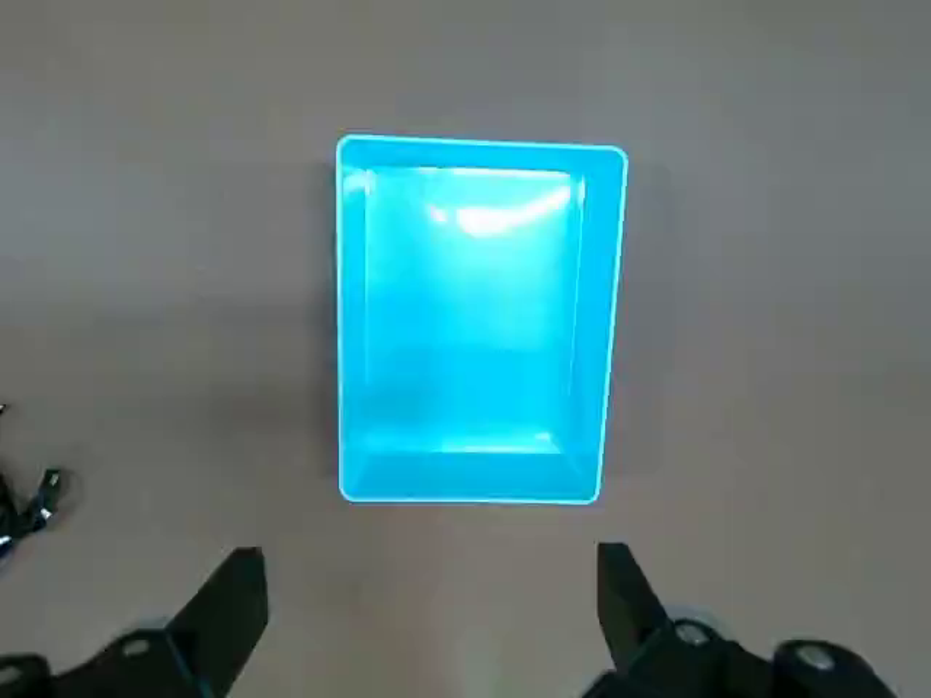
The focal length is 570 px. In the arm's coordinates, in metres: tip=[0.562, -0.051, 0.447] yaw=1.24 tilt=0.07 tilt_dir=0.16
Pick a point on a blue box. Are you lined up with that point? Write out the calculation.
Blue box: at (473, 320)
Spot straight below the gripper: (445, 328)
Error right in the image ≈ 0.028 m
Error up in the image ≈ 0.008 m
Image right, in the arm's axes = (cos(yaw), sin(yaw)) = (cos(1.24), sin(1.24)) = (0.325, 0.946)
Image up, in the arm's axes = (-sin(yaw), cos(yaw)) = (-0.946, 0.325)
Move = error right × image right + error up × image up = 0.028 × (0.325, 0.946) + 0.008 × (-0.946, 0.325) = (0.002, 0.029) m
Target = tip + move = (0.562, -0.051) + (0.002, 0.029) = (0.564, -0.022) m
Length of the move = √(0.002² + 0.029²) = 0.029 m
Lined up (within 0.02 m)? 0.029 ≥ 0.02, so no
